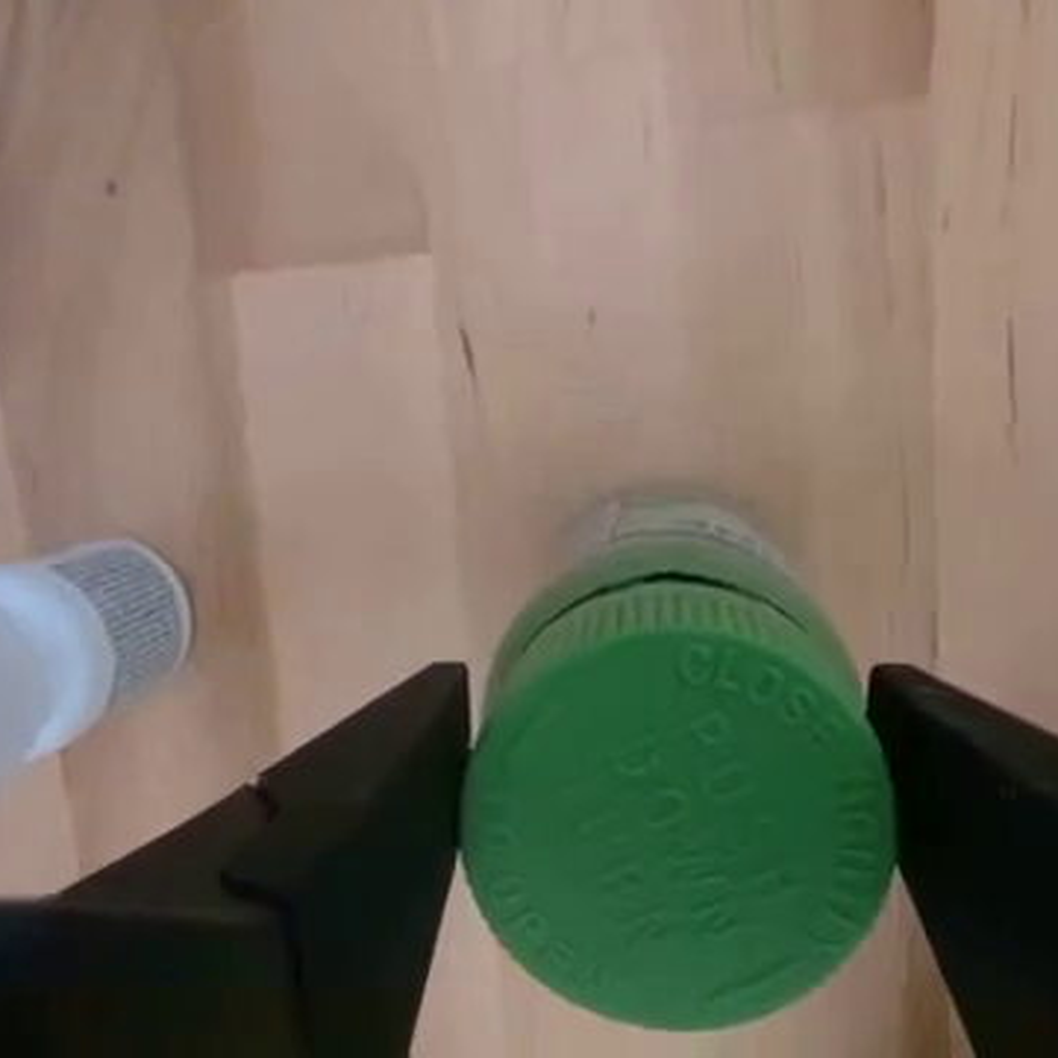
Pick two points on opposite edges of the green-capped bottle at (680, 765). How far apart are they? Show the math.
Physical span: about 3.9 cm
Endpoints: (471, 765), (886, 765)
Apparent span = 886 - 471 = 415 px
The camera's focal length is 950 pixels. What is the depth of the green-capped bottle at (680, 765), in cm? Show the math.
Depth = focal length * physical span / apparent span = 950 * 3.9 / 415 = 8.9 cm
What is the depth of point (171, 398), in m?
0.19
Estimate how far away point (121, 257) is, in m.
0.18
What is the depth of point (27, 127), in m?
0.18
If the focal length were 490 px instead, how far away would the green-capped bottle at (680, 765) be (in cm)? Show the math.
Depth = focal length * physical span / apparent span = 490 * 3.9 / 415 = 4.6 cm
